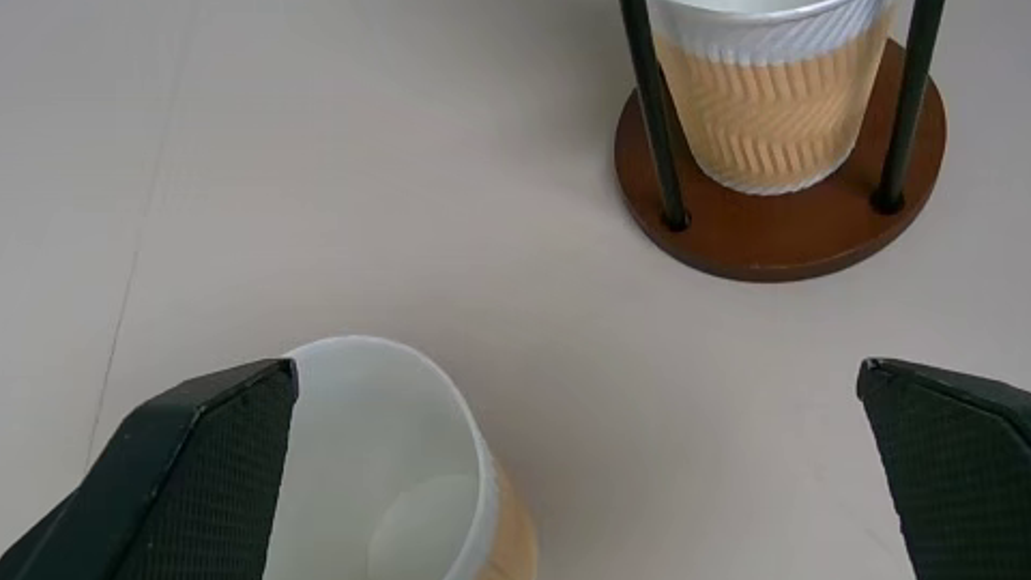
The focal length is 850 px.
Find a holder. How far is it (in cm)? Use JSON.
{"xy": [812, 233], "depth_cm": 26.3}
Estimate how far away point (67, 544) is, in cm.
6.3
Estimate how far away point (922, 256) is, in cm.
25.7
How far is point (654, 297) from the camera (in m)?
0.275
